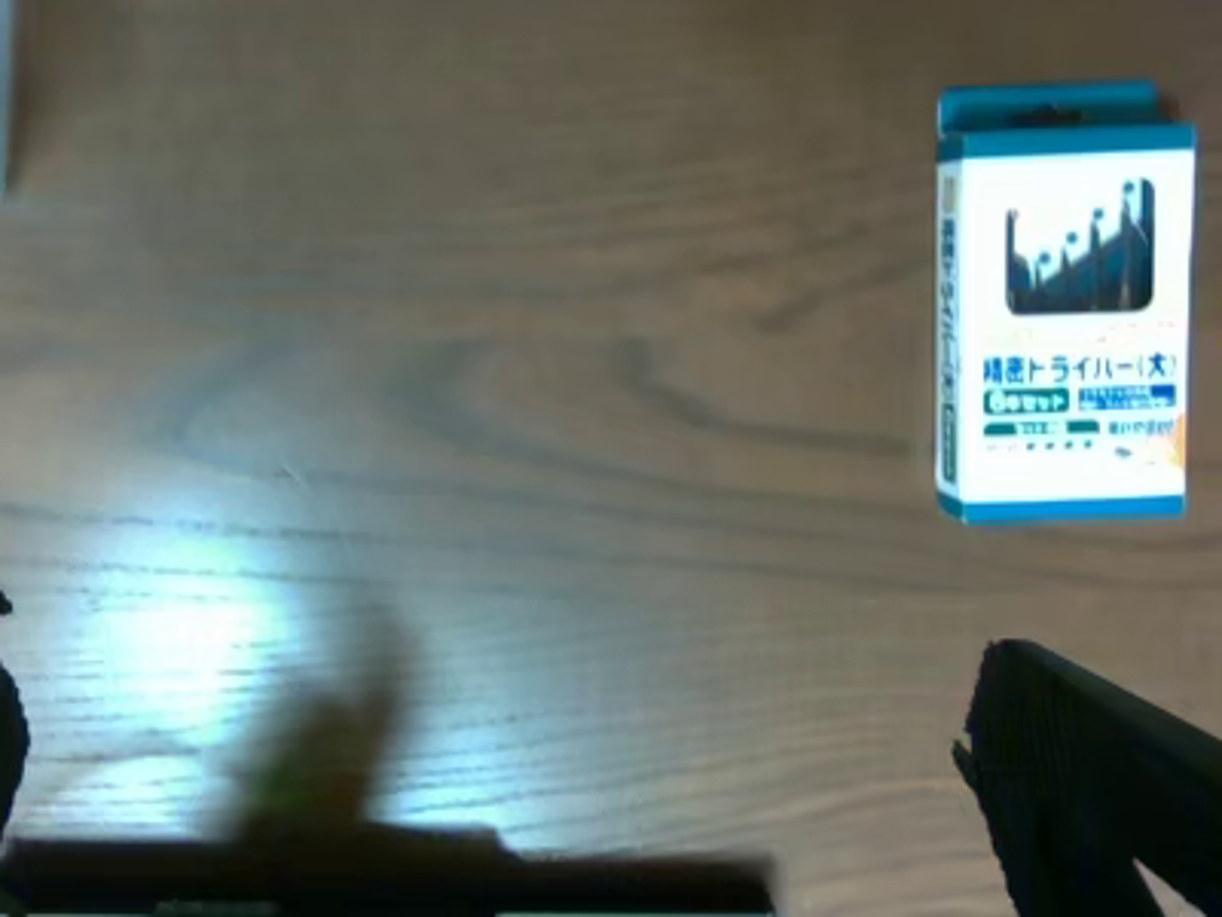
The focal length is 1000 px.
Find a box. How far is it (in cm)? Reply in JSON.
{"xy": [1061, 154], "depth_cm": 32.4}
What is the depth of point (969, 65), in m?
0.34
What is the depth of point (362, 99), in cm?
35.0
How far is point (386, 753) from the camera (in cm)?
37.3
